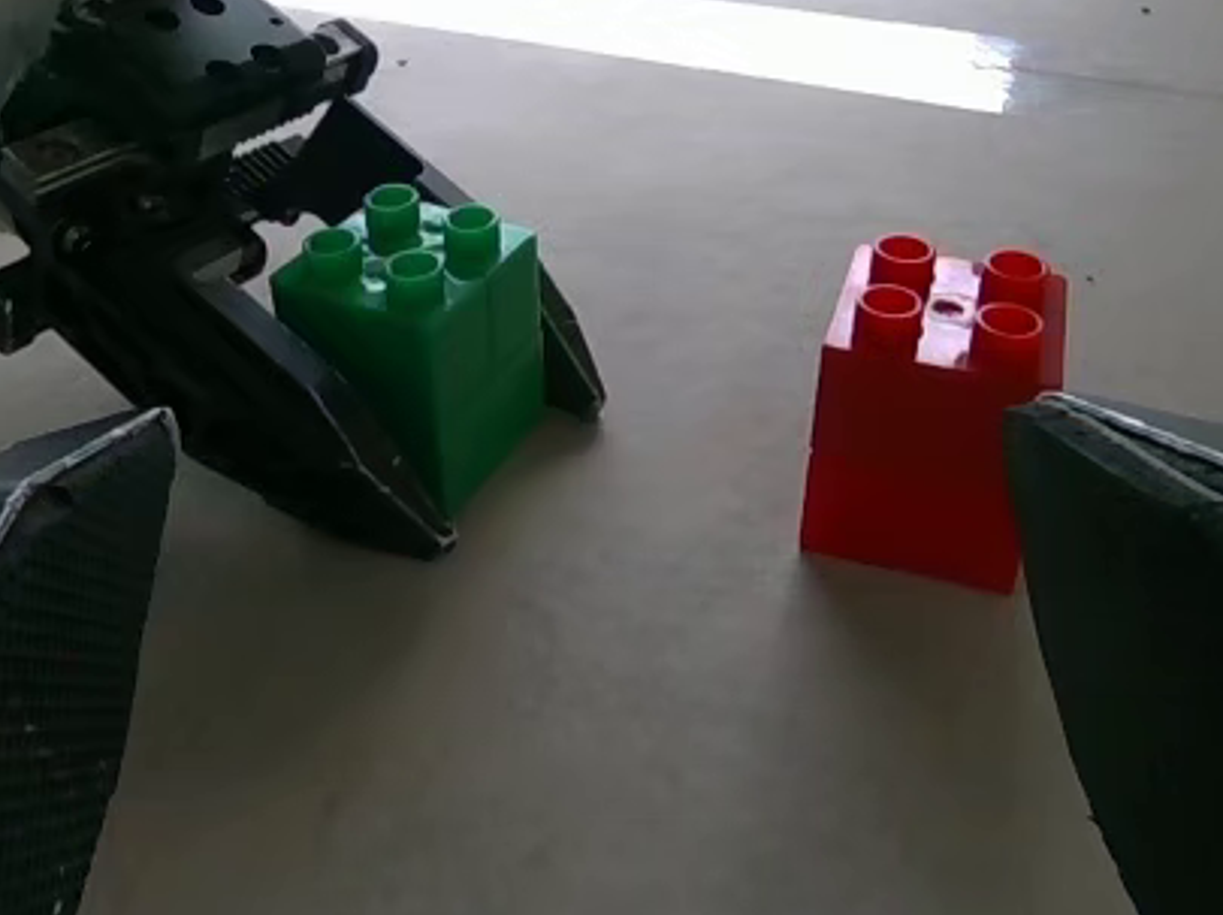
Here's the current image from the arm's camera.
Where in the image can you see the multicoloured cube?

no multicoloured cube in view

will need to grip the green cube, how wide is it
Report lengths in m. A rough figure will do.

0.04 meters

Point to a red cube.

<931, 412>

